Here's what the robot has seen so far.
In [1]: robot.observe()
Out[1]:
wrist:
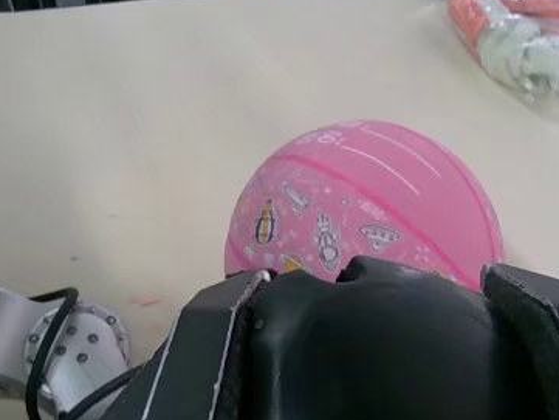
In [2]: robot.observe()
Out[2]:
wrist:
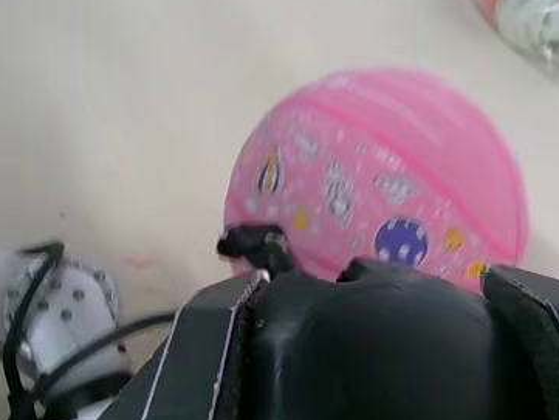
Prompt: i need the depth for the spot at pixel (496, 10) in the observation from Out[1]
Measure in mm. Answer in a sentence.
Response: The distance from the camera to the spot at pixel (496, 10) in the observation from Out[1] is 734 mm.

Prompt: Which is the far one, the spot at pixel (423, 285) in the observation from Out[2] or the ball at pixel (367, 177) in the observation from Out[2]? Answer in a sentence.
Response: Measured from the camera, the farther of the spot at pixel (423, 285) in the observation from Out[2] and the ball at pixel (367, 177) in the observation from Out[2] is the ball at pixel (367, 177) in the observation from Out[2].

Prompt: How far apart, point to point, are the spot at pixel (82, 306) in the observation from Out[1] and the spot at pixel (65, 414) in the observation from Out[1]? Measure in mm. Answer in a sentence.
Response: As the crow flies, the spot at pixel (82, 306) in the observation from Out[1] to the spot at pixel (65, 414) in the observation from Out[1] is 64 mm.

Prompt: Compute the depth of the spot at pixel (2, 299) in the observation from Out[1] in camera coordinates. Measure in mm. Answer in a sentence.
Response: The distance from the camera to the spot at pixel (2, 299) in the observation from Out[1] is 346 mm.

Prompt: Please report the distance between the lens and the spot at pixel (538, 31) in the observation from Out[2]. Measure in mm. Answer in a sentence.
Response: The spot at pixel (538, 31) in the observation from Out[2] appears at a camera distance of 655 mm.

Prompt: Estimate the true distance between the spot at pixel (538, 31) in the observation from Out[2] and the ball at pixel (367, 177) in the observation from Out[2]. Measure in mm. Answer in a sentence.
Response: distance from the spot at pixel (538, 31) in the observation from Out[2] to the ball at pixel (367, 177) in the observation from Out[2] is roughly 472 mm

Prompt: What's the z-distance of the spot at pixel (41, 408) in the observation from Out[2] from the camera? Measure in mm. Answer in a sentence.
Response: Measured from the camera, the spot at pixel (41, 408) in the observation from Out[2] is 301 mm away.

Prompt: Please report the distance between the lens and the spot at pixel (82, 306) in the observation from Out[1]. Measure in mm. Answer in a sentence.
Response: The z-distance from the camera to the spot at pixel (82, 306) in the observation from Out[1] is 351 mm.

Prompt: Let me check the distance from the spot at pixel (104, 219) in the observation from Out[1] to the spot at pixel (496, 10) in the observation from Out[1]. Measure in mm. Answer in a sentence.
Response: From the spot at pixel (104, 219) in the observation from Out[1] to the spot at pixel (496, 10) in the observation from Out[1] it is 526 mm.

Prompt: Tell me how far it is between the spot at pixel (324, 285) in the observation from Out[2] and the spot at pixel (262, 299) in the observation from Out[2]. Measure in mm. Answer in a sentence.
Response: The spot at pixel (324, 285) in the observation from Out[2] and the spot at pixel (262, 299) in the observation from Out[2] are 9 mm apart.

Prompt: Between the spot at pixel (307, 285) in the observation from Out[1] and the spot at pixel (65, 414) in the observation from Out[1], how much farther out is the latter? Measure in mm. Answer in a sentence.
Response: The front-to-back separation from the spot at pixel (307, 285) in the observation from Out[1] back to the spot at pixel (65, 414) in the observation from Out[1] is 228 mm.

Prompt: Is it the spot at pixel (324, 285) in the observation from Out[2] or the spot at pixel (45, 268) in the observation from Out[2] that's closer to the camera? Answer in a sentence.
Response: Between the spot at pixel (324, 285) in the observation from Out[2] and the spot at pixel (45, 268) in the observation from Out[2], the one more in the foreground is the spot at pixel (324, 285) in the observation from Out[2].

